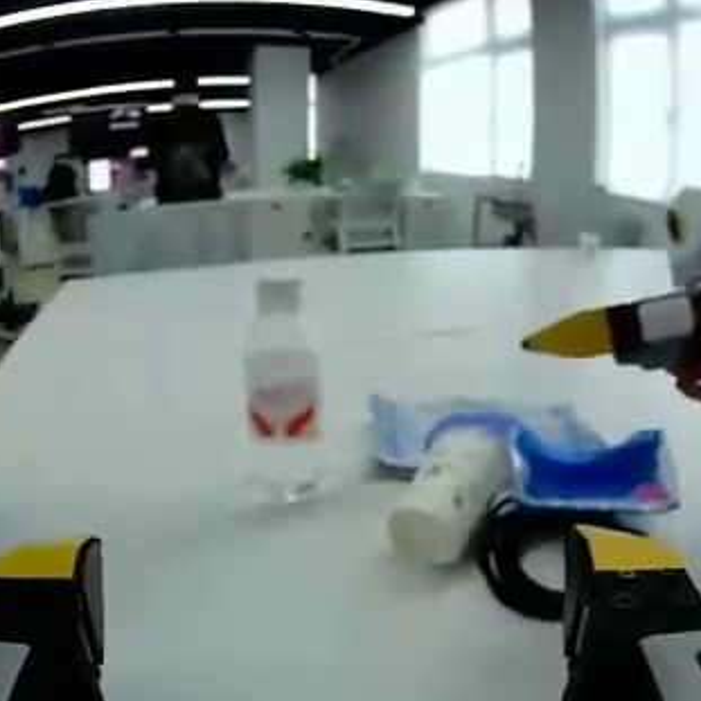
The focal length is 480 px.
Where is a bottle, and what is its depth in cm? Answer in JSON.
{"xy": [282, 366], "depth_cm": 32.1}
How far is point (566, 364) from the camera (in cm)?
59.9
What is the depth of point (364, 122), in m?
5.469
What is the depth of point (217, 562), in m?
0.300
